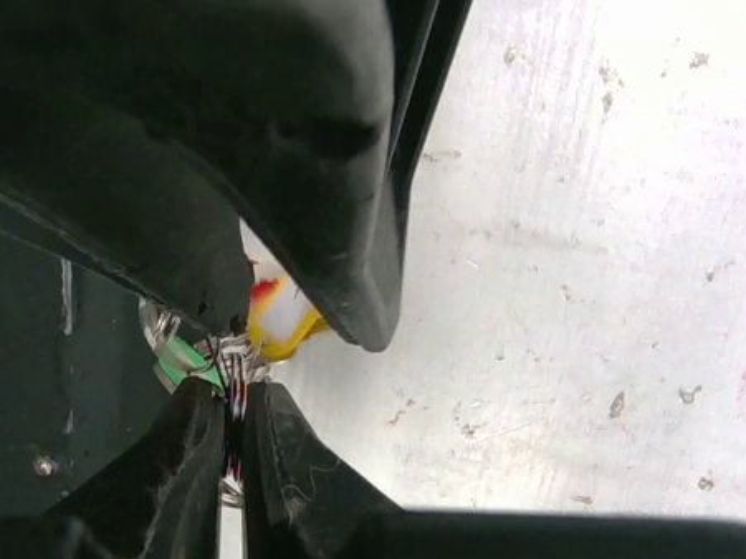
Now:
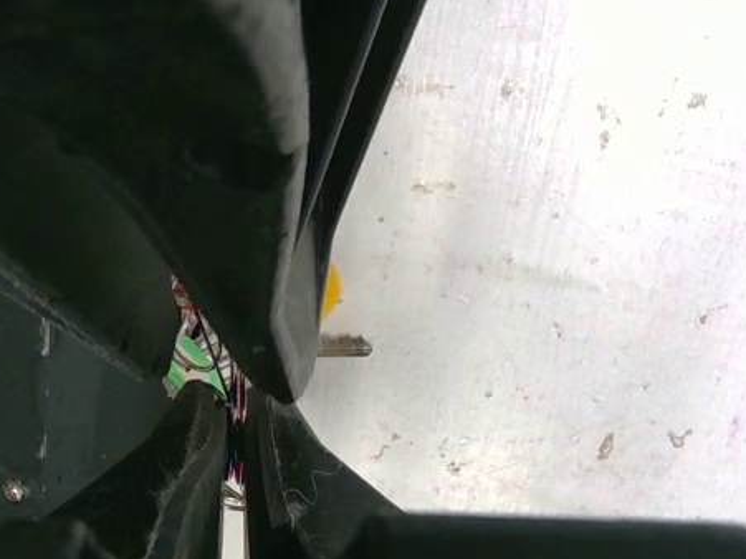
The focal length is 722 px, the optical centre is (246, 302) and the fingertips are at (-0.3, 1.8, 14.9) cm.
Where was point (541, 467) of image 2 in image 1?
[554, 427]
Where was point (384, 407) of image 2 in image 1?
[398, 373]
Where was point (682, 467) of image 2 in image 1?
[693, 423]
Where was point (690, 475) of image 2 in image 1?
[701, 431]
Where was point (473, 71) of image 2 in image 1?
[476, 40]
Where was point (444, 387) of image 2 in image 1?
[456, 352]
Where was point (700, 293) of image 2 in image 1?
[707, 251]
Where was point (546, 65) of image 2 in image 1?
[548, 30]
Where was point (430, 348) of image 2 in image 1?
[442, 314]
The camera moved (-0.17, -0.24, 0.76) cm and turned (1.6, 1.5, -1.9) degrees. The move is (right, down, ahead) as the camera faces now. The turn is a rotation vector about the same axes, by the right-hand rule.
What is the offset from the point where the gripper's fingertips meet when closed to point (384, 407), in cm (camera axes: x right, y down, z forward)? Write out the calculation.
Match in image 1: (398, 373)
Lens distortion: small
Without the rotation = (398, 373) rotated by (-1.6, -1.5, 1.9) degrees = (376, 398)
Parallax in y = 398 - 407 = -9 px, too small to triangulate
Estimated depth ≈ 27.6 cm
Right of the camera = (x - centre x) · depth / focal length = (384 - 246) · 27.6 / 722 = 5.3 cm
Down from the camera = (y - centre y) · depth / focal length = (407 - 302) · 27.6 / 722 = 4.0 cm
From the fingertips = (right, down, depth) - fingertips = (5.3, 4.0, 27.6) - (-0.3, 1.8, 14.9) = (5.6, 2.2, 12.7) cm
Between the fingers? no
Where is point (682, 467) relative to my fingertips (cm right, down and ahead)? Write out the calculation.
Match in image 1: (693, 423)
Lens distortion: small
Without the rotation = (693, 423) rotated by (-1.6, -1.5, 1.9) degrees = (665, 456)
Parallax in x = 665 - 682 = -17 px
Pixels from centre = 665 - 246 = 419 px
Depth = (focal length · move right - pixels from centre · move ahead) / parallax = (722 · (-0.17) - 419 · 0.76) / (-17) = (-122.74 - 318.44) / (-17) = -441.18 / (-17) = 26.0 cm
Right of the camera ≈ 16.0 cm
Down from the camera ≈ 6.0 cm
From the fingertips = (right, down, depth) - fingertips = (16.0, 6.0, 26.0) - (-0.3, 1.8, 14.9) = (16.3, 4.2, 11.1) cm
Between the fingers? no
